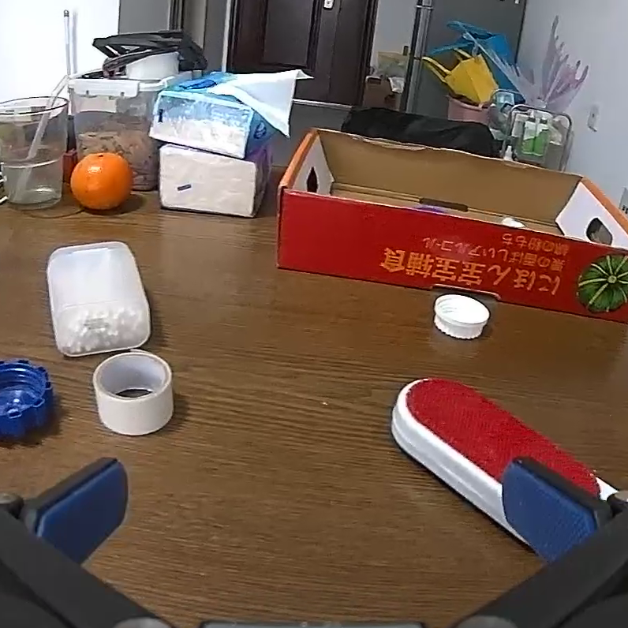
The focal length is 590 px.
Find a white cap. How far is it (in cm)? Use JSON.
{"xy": [461, 316], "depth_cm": 43.4}
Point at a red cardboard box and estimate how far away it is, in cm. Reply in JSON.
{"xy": [365, 210], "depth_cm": 45.7}
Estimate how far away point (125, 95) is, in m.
0.556
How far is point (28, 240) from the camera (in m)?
0.497
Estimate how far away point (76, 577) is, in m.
0.070
